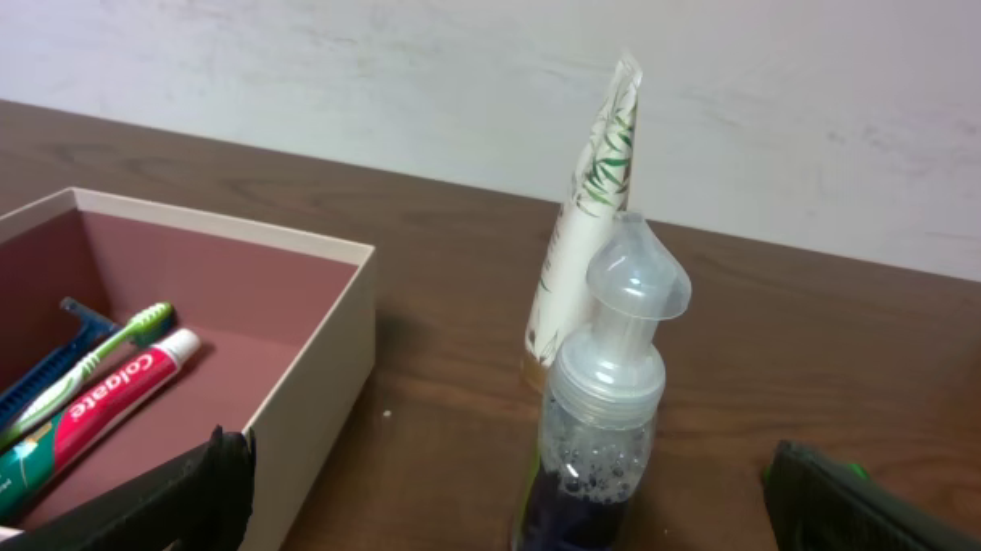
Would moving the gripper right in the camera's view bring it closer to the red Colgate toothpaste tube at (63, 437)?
no

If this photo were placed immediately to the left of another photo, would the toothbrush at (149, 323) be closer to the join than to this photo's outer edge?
no

